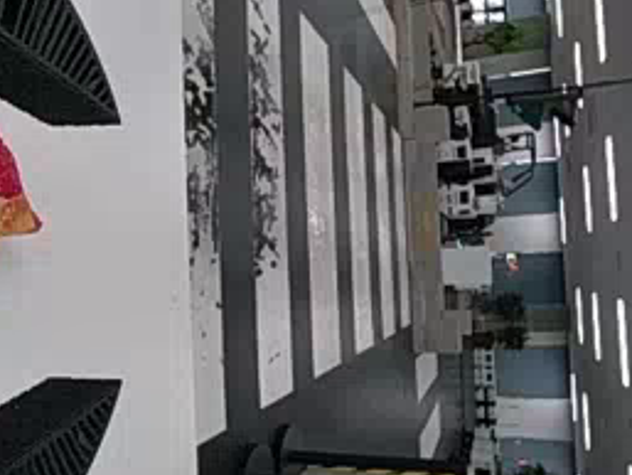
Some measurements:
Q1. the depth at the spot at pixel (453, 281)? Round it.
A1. About 8.7 meters.

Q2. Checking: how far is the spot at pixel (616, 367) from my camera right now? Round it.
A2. Approximately 8.4 meters.

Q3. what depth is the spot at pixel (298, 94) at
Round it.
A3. I'd say 3.2 meters.

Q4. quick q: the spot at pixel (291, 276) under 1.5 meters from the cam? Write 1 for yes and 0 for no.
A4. 0

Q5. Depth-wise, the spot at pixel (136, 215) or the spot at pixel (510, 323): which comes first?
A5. The closer one is the spot at pixel (136, 215).

